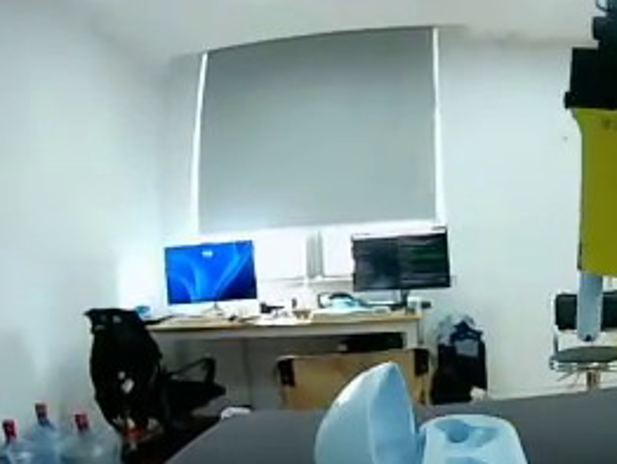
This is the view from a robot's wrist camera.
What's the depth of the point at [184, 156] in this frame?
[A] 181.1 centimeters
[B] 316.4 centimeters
B
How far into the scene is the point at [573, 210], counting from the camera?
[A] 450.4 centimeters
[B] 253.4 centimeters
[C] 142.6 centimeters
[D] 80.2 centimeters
B
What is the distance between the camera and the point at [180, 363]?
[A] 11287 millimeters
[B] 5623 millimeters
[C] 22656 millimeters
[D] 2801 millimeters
D
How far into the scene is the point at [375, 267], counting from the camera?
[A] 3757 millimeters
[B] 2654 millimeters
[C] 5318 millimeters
B
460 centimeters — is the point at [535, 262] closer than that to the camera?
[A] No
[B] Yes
B
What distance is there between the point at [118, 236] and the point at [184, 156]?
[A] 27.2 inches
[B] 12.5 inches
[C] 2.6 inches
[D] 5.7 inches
A
